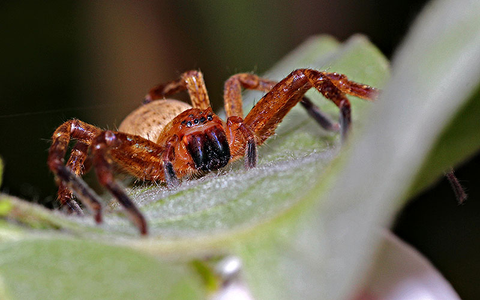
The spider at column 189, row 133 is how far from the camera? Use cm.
About 10.2 centimetres.
